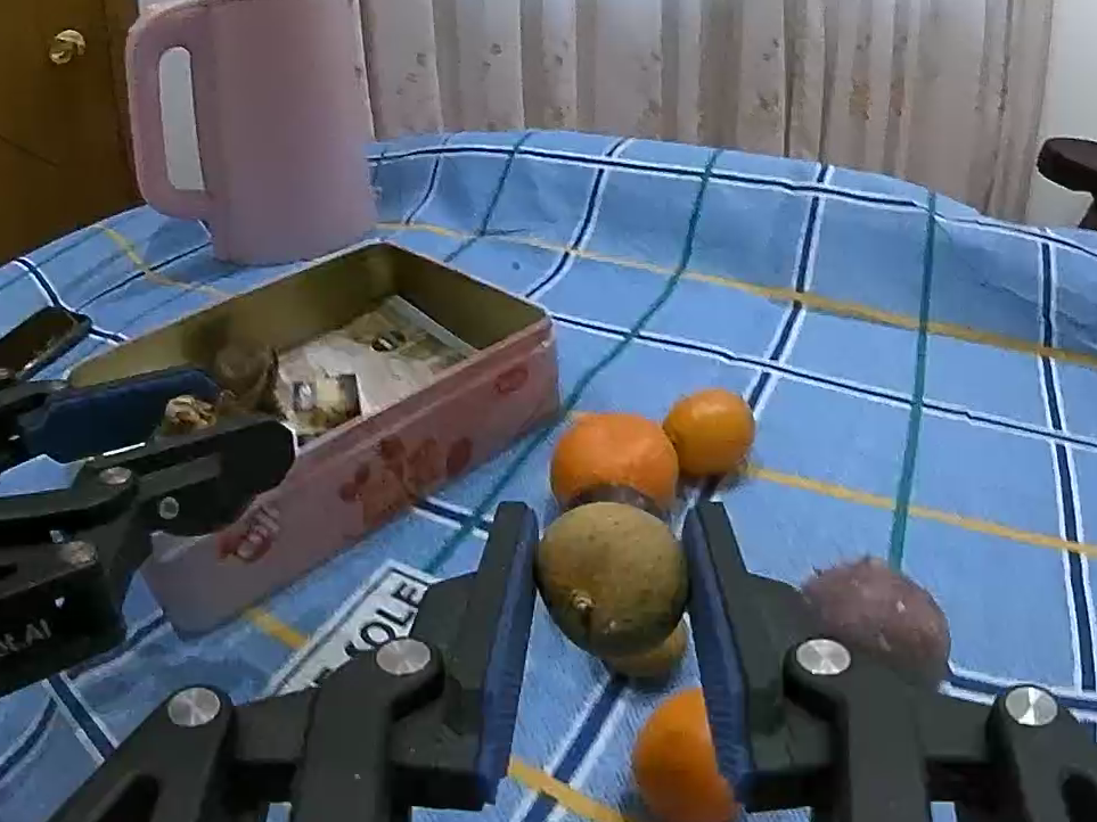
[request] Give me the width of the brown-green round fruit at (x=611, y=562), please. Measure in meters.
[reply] 0.023 m
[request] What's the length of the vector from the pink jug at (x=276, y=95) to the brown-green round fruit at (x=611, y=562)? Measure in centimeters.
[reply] 45.3 cm
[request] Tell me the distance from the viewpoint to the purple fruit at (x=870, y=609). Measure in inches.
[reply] 6.4 in
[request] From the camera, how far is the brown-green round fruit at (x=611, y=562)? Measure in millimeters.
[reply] 104 mm
